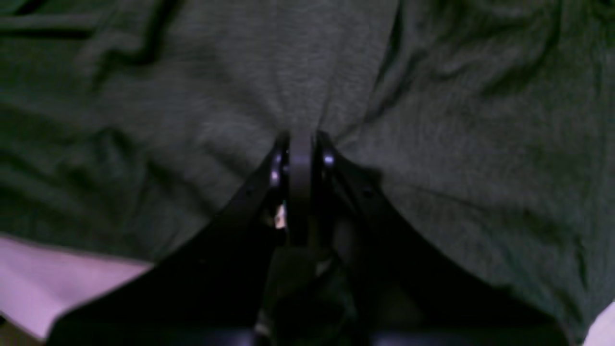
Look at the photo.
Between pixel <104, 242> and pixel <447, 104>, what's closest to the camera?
The closer one is pixel <447, 104>.
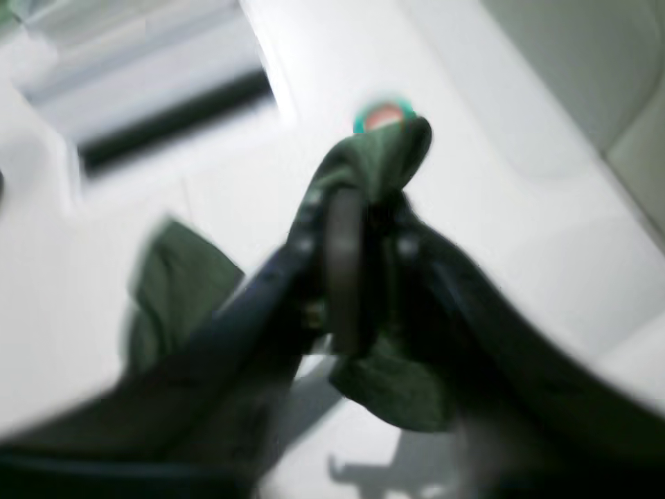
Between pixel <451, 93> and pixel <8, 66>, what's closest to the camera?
The closer one is pixel <451, 93>.
